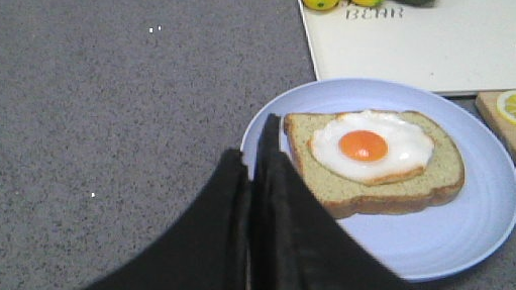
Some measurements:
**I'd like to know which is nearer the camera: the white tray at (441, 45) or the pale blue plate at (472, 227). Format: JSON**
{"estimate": "pale blue plate"}

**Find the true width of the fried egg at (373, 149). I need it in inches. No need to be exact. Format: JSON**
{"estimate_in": 4}

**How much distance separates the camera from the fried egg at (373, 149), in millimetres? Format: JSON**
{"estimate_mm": 418}

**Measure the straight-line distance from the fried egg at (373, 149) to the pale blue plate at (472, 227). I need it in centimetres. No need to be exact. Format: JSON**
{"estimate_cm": 9}

